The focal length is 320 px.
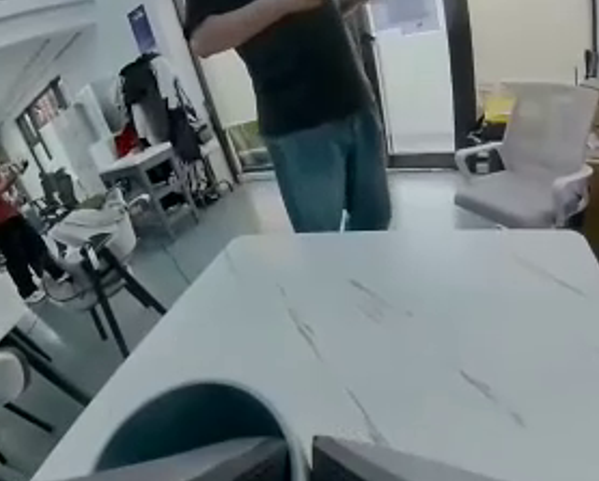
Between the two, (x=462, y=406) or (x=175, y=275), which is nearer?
(x=462, y=406)

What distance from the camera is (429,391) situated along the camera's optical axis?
12.15 inches

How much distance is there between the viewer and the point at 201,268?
88.84 inches

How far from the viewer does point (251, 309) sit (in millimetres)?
510

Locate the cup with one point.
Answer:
(184, 430)

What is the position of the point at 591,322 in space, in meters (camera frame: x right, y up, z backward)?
(0.363, -0.092, -0.312)

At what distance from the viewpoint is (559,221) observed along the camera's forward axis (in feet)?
3.825

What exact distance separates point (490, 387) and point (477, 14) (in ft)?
8.948

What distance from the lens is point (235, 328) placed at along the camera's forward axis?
48.0cm

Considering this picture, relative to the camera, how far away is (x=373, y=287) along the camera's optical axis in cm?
48.0

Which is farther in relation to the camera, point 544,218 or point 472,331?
point 544,218

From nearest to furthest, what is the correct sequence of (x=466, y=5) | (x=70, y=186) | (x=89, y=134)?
(x=466, y=5)
(x=89, y=134)
(x=70, y=186)

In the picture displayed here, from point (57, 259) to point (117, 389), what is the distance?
1.278 meters

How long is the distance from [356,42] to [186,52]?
72.10 inches

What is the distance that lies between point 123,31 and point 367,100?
11.848 ft

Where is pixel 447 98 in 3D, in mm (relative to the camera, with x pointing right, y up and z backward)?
(1187, 1180, -2442)

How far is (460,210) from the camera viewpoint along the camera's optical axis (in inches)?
83.03

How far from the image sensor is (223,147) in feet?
12.064
